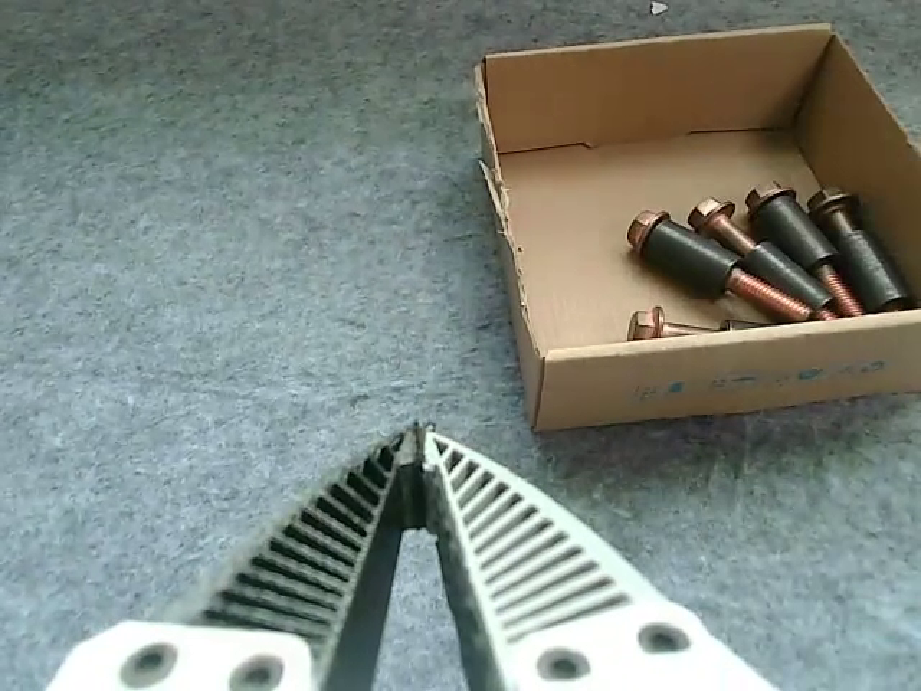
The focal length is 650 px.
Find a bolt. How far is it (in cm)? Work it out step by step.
Position in the image: (692, 258)
Opposite edges: (705, 294), (730, 252)
Size in pixels = √((730 − 705)² + (294 − 252)²) = 49 px
True size ≈ 1.8 cm
Depth = focal length × true size / size in pixels = 650 × 1.8 / 49 = 23.9 cm
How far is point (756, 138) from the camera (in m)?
0.307
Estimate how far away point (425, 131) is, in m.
0.330
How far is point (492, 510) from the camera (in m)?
0.104
